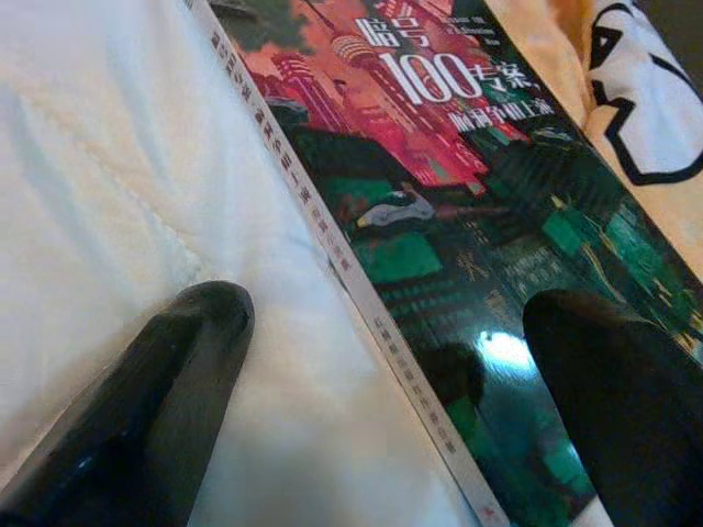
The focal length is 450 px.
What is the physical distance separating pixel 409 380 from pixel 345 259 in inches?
1.33

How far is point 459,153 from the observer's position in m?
0.153

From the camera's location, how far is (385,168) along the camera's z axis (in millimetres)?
134

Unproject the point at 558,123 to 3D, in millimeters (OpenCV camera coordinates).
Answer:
(85, -59, 189)

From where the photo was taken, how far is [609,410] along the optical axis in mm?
71

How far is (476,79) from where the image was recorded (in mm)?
179

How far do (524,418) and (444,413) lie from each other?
2.3 centimetres

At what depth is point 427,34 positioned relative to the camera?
0.178 metres

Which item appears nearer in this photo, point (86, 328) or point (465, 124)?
point (86, 328)

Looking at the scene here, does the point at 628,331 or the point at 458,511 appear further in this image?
the point at 458,511

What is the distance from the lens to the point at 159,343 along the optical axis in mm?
70

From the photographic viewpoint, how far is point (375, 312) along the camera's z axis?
11.1 cm

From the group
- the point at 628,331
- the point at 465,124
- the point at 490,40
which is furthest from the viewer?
the point at 490,40

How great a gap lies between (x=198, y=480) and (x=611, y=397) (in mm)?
71

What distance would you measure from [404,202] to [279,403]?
0.220 ft

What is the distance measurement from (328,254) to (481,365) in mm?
49

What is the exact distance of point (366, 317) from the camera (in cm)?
11.0

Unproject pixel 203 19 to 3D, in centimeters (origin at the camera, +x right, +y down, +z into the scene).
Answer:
(-4.7, -7.4, 13.5)

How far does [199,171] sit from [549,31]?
0.203 meters

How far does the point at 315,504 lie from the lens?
0.288 ft

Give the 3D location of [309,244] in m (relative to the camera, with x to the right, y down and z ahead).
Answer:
(-0.012, -0.005, 0.113)

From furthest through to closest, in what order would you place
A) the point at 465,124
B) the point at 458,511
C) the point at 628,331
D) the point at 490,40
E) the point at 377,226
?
the point at 490,40, the point at 465,124, the point at 377,226, the point at 458,511, the point at 628,331

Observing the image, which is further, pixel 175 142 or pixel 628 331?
pixel 175 142
